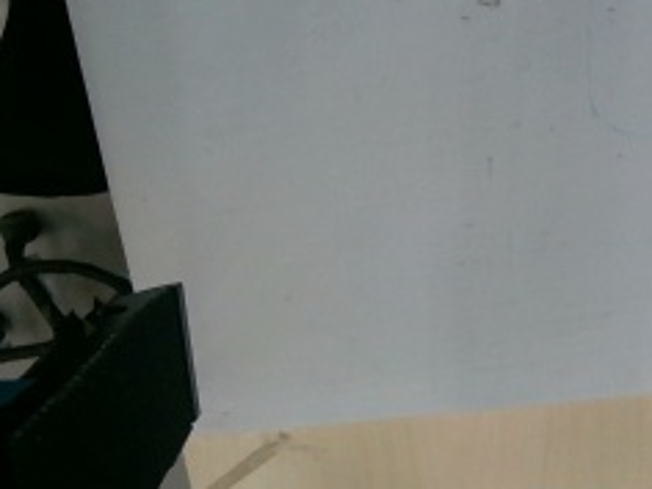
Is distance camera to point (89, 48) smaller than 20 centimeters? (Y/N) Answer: N
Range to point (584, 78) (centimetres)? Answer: about 36.5 centimeters
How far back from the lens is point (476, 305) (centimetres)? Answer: about 41.7 centimeters
